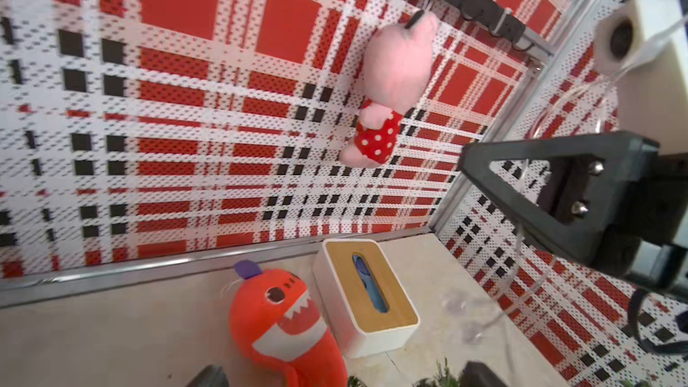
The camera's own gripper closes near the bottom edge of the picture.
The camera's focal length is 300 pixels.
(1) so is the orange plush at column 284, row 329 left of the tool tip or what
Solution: yep
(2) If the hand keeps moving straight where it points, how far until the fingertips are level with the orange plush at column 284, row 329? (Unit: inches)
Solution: Something like 7.6 inches.
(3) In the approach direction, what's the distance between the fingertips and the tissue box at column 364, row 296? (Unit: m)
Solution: Still 0.306 metres.
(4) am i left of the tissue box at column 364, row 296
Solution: yep
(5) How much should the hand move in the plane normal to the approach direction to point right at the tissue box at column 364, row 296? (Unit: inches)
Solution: Move 1.3 inches right and 9.6 inches down.
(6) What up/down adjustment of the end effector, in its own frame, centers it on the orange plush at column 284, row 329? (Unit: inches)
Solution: Move 7.5 inches down.
